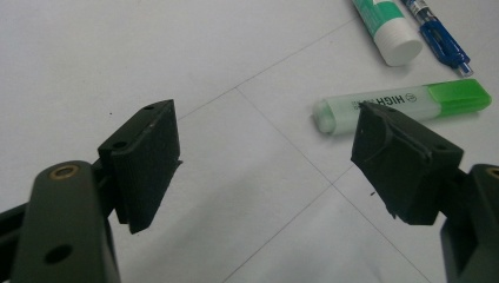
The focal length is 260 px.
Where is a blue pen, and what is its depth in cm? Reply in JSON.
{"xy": [451, 56], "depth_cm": 19.9}
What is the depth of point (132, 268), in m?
0.124
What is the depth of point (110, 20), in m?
0.214
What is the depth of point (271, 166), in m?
0.154
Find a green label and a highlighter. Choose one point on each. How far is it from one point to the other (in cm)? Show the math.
Green label: at (380, 11), depth ≈ 20.1 cm
Highlighter: at (428, 101), depth ≈ 16.6 cm
Difference in the image plane ≈ 7.9 cm
Depth difference = 20.1 − 16.6 = 3.5 cm
Total distance = √(difference in the image plane² + depth difference²) = √(7.9² + 3.5²) = 8.6 cm
